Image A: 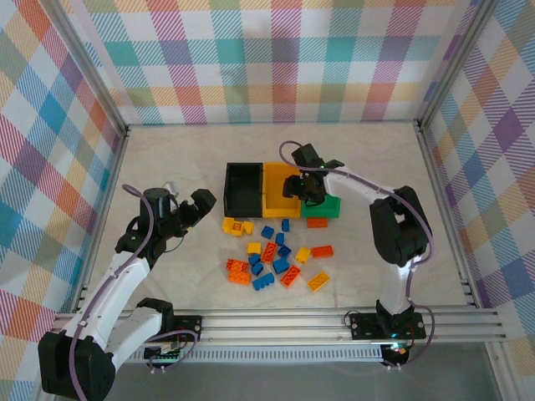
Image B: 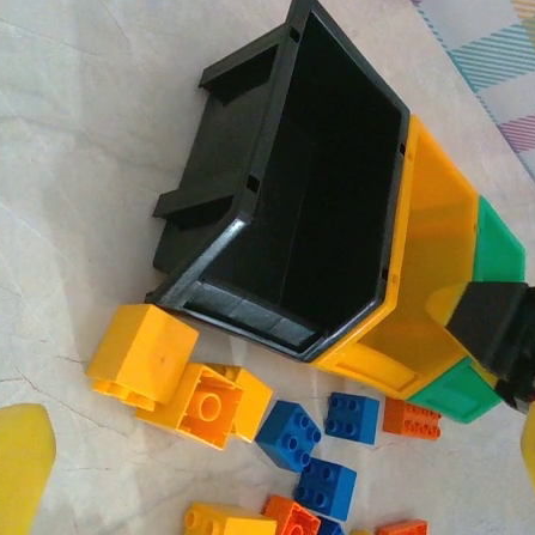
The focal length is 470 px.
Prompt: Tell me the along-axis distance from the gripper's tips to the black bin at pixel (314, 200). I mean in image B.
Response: Only counting the approach direction, the black bin at pixel (314, 200) is forward of the fingertip plane by 253 millimeters.

